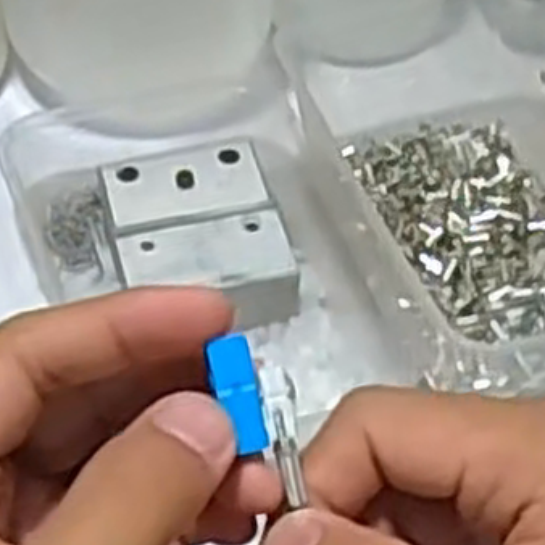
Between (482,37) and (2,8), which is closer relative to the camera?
(2,8)

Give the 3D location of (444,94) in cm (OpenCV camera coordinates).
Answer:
(7.4, -7.7, 53.3)

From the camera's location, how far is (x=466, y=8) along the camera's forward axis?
0.58 m

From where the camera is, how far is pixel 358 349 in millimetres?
445

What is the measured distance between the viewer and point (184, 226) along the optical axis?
0.45 meters

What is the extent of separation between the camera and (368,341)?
0.45 meters

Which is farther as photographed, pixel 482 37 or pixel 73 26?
pixel 482 37

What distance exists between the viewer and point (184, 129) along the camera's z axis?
1.743ft

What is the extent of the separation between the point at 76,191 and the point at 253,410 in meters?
0.26

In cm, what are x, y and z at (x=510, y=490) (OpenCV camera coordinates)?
(4.8, 4.4, 24.3)

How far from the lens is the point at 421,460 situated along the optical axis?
0.827 ft

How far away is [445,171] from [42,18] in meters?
0.18

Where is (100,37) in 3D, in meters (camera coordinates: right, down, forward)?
(-0.072, -0.098, 0.509)

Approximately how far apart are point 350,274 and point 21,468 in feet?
0.75

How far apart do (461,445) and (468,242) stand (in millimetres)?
229

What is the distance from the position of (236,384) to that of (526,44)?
34.8 centimetres

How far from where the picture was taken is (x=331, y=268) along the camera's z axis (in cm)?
47.7

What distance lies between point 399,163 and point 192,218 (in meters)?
0.10

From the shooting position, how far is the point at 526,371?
43.5 cm

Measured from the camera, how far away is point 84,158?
517 mm
